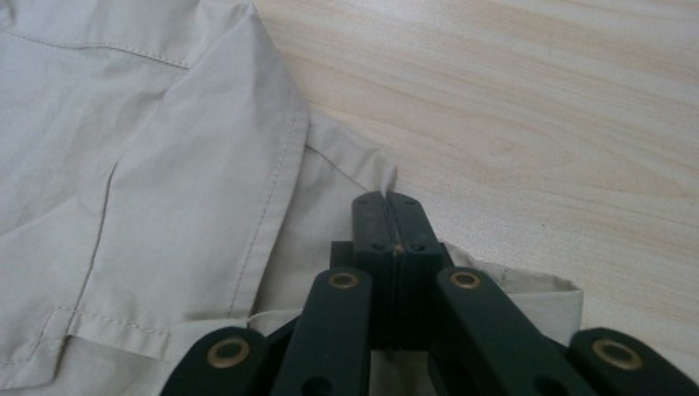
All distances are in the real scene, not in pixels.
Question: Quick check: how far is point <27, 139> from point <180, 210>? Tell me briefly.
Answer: Estimated: 7 centimetres.

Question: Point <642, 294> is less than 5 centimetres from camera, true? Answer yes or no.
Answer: no

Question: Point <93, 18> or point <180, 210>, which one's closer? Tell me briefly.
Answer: Point <180, 210>.

